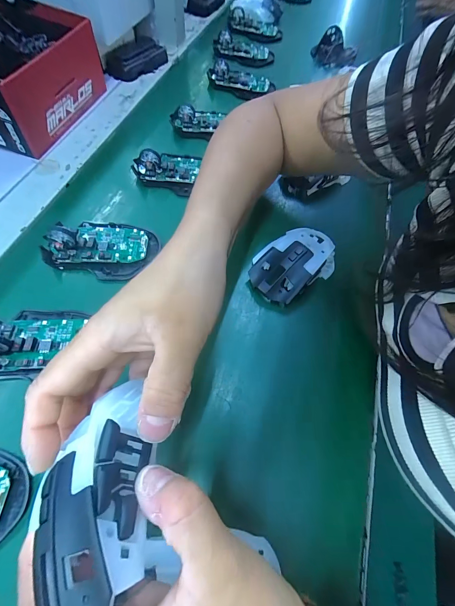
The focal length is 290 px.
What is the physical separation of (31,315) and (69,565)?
23.4 cm

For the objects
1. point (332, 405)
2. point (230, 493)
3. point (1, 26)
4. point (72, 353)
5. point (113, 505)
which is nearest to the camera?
point (113, 505)

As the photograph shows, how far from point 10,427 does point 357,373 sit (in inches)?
11.99

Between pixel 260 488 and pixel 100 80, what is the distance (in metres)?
0.589

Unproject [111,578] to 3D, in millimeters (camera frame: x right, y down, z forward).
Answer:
(-41, 99, 106)

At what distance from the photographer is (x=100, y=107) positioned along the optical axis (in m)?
0.466

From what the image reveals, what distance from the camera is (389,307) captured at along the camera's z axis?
0.764 feet

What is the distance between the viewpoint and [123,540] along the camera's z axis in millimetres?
117

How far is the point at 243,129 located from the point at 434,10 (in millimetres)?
717

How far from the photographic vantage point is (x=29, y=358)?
0.861ft

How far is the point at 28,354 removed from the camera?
0.866 feet

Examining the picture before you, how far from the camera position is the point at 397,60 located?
20.4cm

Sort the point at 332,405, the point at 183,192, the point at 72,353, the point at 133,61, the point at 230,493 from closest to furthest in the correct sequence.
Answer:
1. the point at 72,353
2. the point at 230,493
3. the point at 332,405
4. the point at 183,192
5. the point at 133,61

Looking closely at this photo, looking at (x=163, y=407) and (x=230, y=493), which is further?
(x=230, y=493)

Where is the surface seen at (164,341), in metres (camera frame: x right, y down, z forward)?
(-0.030, 0.019, 0.142)

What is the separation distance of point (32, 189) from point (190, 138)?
0.724 feet

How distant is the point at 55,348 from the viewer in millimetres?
270

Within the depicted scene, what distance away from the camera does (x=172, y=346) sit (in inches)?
5.56

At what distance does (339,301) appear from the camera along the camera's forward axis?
0.286 m

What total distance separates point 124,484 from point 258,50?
2.325 feet

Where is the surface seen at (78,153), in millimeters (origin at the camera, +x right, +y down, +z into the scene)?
(-200, -202, 406)

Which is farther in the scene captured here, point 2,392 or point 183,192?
point 183,192

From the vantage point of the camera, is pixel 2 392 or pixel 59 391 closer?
pixel 59 391
